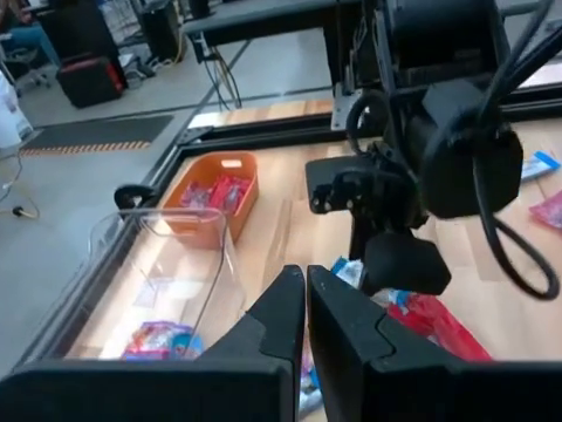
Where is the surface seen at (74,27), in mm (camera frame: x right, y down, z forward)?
(-2058, -1822, 3697)

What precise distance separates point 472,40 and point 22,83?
5667 millimetres

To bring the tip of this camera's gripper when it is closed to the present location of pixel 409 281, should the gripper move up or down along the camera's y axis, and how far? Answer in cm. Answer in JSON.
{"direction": "down", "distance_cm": 3.3}

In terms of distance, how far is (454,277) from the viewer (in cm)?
39.6

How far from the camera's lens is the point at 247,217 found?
0.543 meters

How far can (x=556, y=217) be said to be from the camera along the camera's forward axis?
0.422 m

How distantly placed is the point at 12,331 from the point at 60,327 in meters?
1.655

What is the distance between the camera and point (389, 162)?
1.024 ft

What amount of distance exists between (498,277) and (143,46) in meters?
5.102

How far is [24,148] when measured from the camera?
345.5cm

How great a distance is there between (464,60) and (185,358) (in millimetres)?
345

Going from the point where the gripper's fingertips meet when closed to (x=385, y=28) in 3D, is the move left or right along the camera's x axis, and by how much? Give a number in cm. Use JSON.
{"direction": "right", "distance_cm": 6.6}

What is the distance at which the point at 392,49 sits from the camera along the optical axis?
26.3 centimetres

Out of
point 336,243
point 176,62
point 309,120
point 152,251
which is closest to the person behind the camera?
point 336,243

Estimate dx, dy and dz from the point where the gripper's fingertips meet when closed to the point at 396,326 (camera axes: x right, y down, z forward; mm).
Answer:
(14, 1, -40)

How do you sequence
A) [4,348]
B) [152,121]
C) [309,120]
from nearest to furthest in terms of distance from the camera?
[309,120] → [4,348] → [152,121]

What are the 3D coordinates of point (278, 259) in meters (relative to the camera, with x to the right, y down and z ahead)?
(-0.004, 0.060, 0.470)

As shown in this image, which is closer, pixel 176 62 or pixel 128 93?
pixel 128 93

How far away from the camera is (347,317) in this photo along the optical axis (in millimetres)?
73

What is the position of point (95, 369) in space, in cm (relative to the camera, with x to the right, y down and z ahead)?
(-1.7, 1.5, 3.4)

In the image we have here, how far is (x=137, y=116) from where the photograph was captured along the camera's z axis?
3408mm

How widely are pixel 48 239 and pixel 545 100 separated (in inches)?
96.66

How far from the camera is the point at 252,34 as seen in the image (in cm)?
93.9

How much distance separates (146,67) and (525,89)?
423.3 centimetres

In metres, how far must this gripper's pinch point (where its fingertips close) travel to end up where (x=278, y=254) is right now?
0.368

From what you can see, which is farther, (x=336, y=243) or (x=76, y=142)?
(x=76, y=142)

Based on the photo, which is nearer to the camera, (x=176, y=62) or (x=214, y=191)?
(x=214, y=191)
